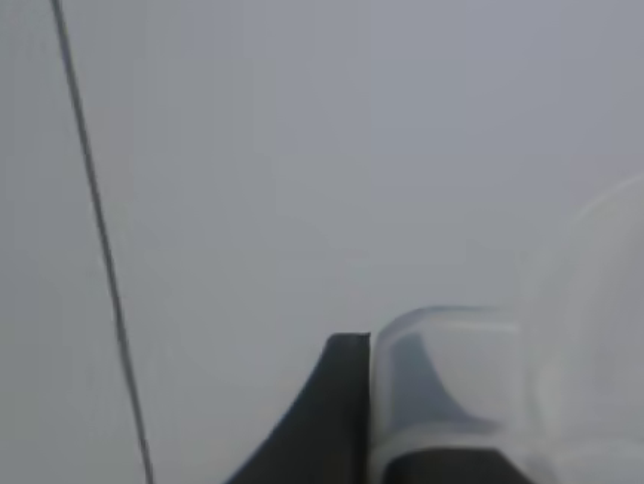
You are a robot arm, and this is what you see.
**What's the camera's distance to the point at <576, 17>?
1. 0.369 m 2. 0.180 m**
1.

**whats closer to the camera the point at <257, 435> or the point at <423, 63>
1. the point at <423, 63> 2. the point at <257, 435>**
1.

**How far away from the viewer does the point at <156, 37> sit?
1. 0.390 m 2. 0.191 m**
1.

